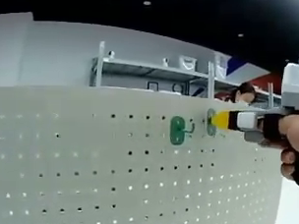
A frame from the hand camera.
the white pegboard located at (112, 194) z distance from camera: 28 centimetres
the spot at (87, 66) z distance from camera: 277 centimetres
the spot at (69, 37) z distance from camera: 269 centimetres
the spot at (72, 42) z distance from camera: 270 centimetres
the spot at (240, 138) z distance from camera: 38 centimetres
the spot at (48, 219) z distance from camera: 24 centimetres
